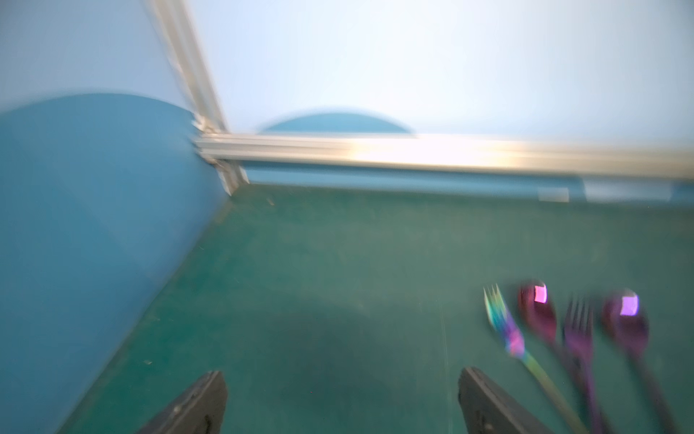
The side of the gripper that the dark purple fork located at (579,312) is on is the right.
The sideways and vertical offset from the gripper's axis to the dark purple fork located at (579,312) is 245 millimeters to the right and 104 millimeters down.
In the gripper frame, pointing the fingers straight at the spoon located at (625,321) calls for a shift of 270 millimeters to the right and 96 millimeters down.
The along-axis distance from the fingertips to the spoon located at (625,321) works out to 104 millimeters.
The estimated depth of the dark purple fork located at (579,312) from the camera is 251 millimeters.
